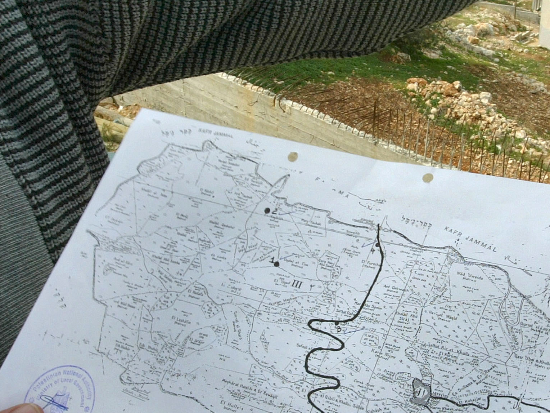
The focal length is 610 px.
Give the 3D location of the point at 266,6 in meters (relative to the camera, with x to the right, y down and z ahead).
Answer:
(-0.01, -0.31, 0.97)

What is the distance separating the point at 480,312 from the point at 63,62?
2.07 feet

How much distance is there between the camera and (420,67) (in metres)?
11.6

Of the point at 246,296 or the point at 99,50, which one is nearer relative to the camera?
the point at 246,296

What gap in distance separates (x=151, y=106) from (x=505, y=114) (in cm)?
650

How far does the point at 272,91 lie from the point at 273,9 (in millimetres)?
8565

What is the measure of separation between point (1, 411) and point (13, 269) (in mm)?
172

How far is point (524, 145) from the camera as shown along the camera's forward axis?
28.2 feet

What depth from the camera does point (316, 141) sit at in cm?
867

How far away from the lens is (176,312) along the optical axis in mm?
789

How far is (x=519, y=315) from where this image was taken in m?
0.64

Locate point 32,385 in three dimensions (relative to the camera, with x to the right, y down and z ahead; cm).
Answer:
(-28, 21, 78)

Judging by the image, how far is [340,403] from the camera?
26.3 inches

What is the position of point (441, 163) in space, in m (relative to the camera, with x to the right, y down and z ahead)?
(2.17, -0.56, 7.75)

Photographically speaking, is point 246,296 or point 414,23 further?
point 414,23

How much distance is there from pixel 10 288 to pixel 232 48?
472 millimetres

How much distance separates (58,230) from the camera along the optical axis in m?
0.87

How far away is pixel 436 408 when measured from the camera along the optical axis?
2.06 ft

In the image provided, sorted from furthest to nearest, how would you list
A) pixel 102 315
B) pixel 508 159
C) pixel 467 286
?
pixel 508 159 > pixel 102 315 > pixel 467 286

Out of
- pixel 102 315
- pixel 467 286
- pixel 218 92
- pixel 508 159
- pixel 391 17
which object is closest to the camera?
pixel 467 286

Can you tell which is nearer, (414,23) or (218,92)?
(414,23)

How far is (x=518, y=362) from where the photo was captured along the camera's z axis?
62 centimetres

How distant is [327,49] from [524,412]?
0.68 metres
